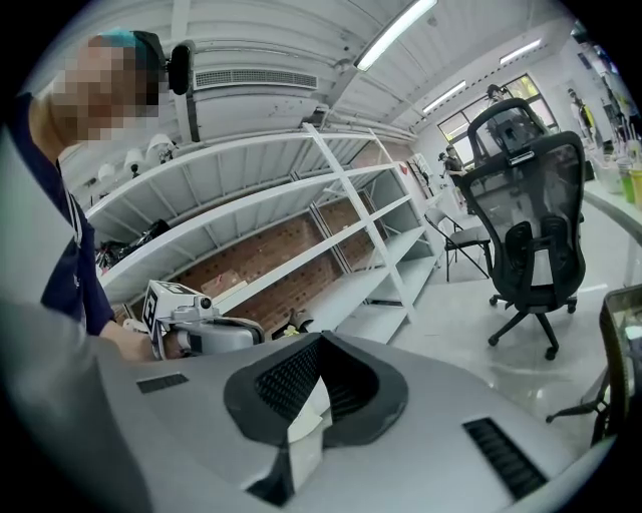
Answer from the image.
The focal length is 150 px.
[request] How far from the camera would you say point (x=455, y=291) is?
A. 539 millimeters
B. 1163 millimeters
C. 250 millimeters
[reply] B
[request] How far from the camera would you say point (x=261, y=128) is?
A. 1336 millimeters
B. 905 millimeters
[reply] A
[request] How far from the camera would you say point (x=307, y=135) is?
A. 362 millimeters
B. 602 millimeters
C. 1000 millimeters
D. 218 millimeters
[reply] C
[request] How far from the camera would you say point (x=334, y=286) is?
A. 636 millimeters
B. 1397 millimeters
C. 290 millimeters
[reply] B
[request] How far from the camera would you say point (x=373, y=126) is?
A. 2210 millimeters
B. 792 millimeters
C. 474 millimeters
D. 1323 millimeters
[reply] A
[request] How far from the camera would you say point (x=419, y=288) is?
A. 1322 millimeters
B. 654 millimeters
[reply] A
